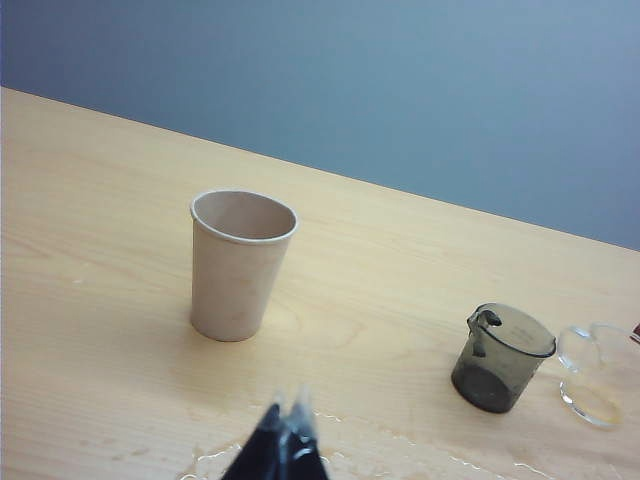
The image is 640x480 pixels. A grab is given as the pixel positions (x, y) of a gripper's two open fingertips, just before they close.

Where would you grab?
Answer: [[450, 329], [551, 388]]

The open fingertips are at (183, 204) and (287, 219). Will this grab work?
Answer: No

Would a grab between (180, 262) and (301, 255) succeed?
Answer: Yes

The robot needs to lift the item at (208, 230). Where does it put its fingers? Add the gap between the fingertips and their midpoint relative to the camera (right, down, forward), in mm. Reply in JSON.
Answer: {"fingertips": [[175, 238], [301, 259]], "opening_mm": 90, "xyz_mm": [-64, 6, 326]}

